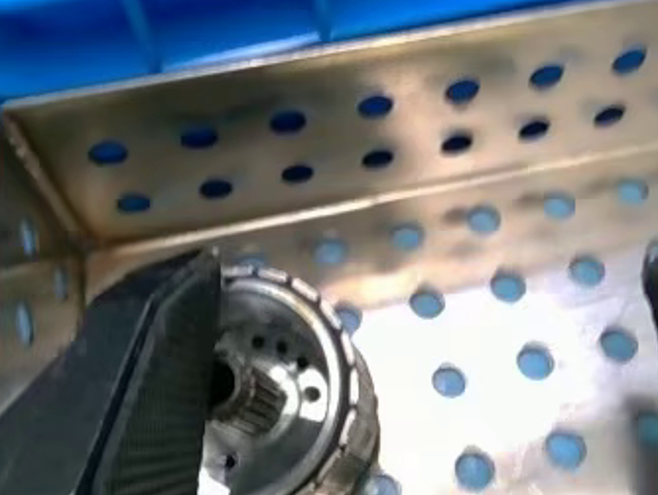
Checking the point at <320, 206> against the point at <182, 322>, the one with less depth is the point at <182, 322>.
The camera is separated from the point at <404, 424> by 125 mm.
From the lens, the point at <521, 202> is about 144 mm away.
